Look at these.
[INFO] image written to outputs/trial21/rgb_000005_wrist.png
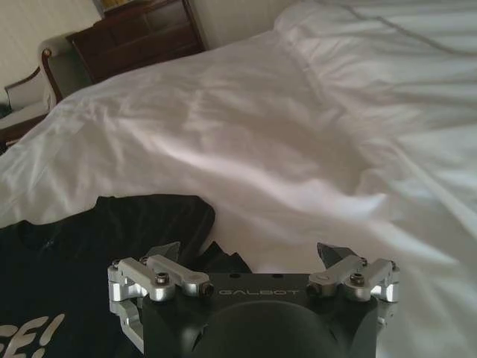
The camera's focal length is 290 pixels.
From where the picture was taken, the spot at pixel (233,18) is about 298.8 centimeters away.
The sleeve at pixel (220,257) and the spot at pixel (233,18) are 318.7 centimeters apart.
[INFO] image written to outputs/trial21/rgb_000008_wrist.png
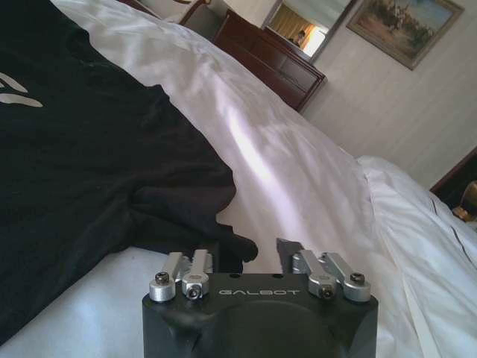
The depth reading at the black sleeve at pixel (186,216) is 23.7 centimeters.
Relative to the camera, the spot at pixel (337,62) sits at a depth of 304.3 centimeters.
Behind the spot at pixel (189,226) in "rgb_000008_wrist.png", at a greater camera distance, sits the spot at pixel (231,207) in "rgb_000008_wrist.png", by 9.1 centimeters.
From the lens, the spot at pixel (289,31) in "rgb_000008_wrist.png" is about 308.0 centimeters away.
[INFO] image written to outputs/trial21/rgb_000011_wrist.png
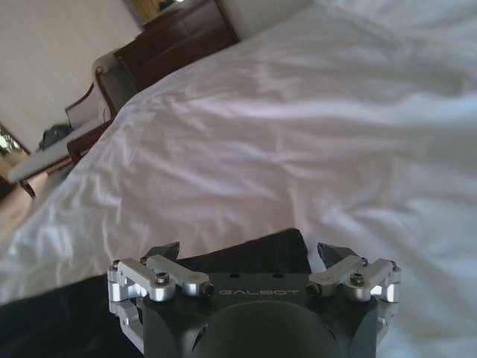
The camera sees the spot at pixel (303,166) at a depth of 41.7 centimeters.
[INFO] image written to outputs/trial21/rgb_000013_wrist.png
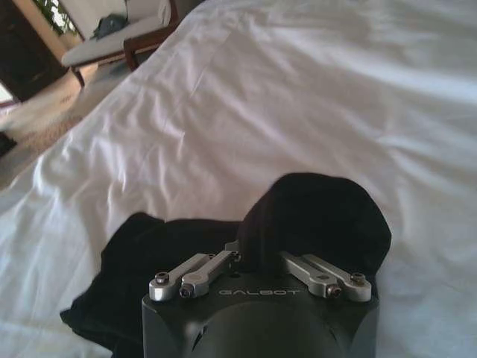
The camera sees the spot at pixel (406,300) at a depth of 23.1 centimeters.
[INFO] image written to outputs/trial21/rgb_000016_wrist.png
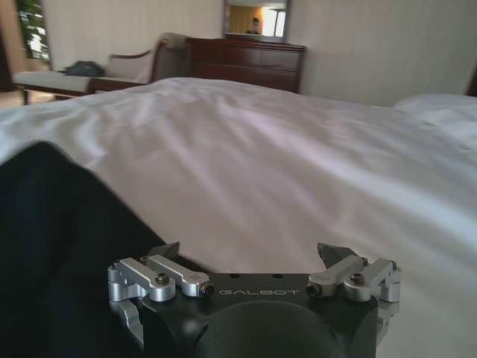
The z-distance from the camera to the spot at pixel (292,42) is 302.1 centimeters.
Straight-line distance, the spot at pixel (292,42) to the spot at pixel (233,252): 319.9 centimeters.
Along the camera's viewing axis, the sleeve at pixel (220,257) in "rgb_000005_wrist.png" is 33.5 centimeters out.
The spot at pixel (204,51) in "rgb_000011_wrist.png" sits 280.9 centimeters from the camera.
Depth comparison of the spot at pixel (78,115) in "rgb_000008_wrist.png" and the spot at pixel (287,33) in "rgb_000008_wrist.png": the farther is the spot at pixel (287,33) in "rgb_000008_wrist.png".
